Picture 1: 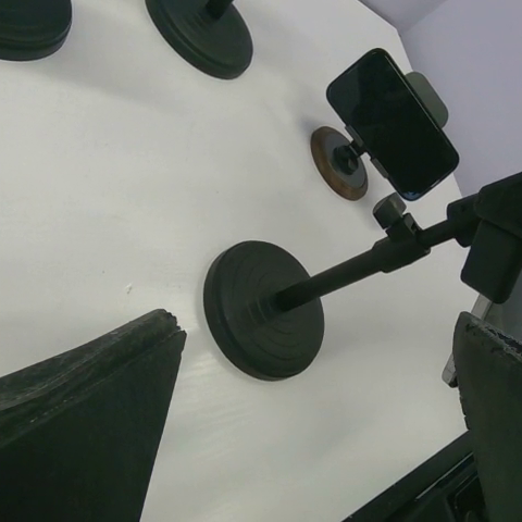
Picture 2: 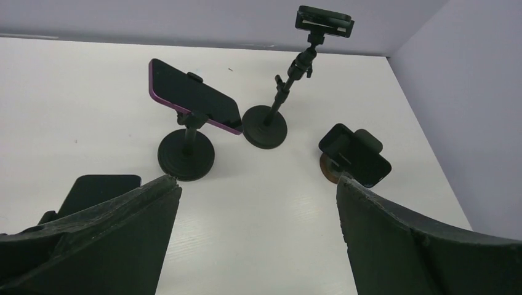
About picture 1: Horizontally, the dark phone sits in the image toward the right.
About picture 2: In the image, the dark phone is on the right.
